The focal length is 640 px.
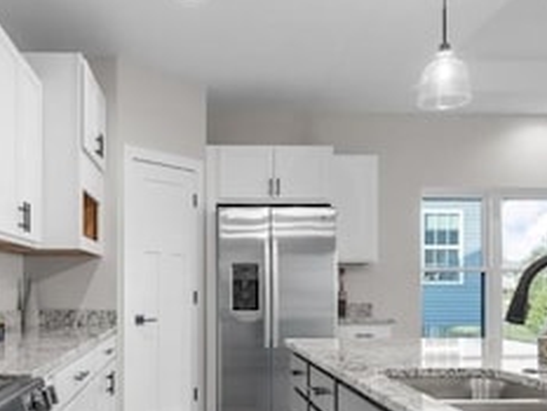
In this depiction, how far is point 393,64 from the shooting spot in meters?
4.83

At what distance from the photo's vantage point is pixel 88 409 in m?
2.72

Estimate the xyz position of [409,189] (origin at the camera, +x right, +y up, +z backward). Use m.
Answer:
(1.20, 0.11, -6.12)

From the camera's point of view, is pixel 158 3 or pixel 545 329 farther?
pixel 158 3

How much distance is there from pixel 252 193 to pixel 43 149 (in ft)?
6.77

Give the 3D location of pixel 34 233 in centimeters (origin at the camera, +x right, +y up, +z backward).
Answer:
(-120, -15, -308)

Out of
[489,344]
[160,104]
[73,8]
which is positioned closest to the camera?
[489,344]

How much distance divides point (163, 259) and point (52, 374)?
2.54 meters

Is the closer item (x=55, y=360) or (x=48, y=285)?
(x=55, y=360)

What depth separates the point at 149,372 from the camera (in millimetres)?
4292

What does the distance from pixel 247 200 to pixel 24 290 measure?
1918 millimetres

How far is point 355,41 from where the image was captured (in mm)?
4353

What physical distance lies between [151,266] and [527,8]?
2919 millimetres

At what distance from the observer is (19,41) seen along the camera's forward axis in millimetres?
4085

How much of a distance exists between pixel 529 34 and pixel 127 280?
327cm

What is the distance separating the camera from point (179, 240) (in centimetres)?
472

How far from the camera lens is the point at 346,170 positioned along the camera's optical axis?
18.7ft

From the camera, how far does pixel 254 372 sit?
4.75m

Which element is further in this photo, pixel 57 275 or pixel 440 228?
pixel 440 228

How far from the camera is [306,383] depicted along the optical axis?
268 cm

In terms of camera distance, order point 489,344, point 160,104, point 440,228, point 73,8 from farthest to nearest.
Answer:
point 440,228, point 160,104, point 73,8, point 489,344

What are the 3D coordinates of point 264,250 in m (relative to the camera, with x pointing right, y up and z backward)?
(-0.10, -0.36, -4.89)

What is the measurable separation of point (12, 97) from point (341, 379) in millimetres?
1894
